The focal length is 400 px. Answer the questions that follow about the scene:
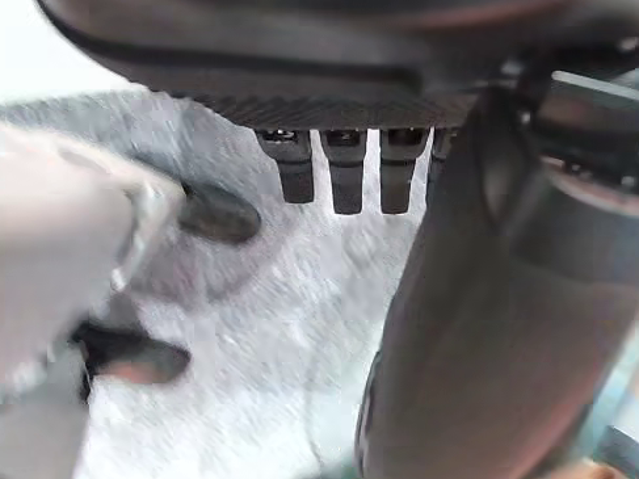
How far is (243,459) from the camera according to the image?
672 millimetres

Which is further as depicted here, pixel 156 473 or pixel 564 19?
pixel 156 473

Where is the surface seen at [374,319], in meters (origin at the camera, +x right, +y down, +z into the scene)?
(0.094, 0.135, 0.665)

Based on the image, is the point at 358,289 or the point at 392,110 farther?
the point at 358,289

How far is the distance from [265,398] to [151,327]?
0.209 metres

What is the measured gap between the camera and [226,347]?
2.059ft

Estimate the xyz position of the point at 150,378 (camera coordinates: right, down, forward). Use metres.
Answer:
(-0.225, 0.187, 0.567)

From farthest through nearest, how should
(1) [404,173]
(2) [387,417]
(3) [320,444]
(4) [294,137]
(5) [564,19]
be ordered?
1. (3) [320,444]
2. (1) [404,173]
3. (4) [294,137]
4. (2) [387,417]
5. (5) [564,19]

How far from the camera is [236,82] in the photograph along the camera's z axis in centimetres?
6.5

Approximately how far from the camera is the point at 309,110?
0.261 ft

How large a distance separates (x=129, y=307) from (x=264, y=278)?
7.29 inches

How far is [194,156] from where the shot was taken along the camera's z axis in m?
0.560

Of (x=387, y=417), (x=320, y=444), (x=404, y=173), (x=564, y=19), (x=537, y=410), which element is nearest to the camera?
(x=564, y=19)

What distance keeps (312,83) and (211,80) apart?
0.053 feet

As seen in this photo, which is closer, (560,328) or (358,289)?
(560,328)

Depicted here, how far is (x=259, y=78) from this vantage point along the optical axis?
0.062m

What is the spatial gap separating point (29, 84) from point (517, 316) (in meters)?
0.622

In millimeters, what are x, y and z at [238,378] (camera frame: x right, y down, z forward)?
(-125, 217, 643)

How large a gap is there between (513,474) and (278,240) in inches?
20.96

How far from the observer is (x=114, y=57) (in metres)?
0.060

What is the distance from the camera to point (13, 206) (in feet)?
0.433

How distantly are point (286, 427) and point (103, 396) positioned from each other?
275 millimetres

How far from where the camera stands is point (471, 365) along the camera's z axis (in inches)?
2.80
